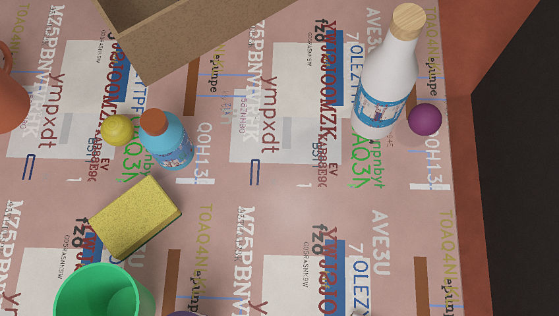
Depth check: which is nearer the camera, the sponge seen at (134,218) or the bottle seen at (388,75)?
bottle
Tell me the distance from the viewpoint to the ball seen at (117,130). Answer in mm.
628
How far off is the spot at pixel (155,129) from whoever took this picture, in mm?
553
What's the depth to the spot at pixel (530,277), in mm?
1038
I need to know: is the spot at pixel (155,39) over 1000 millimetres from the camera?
No.
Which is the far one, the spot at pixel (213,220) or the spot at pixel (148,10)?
spot at pixel (148,10)
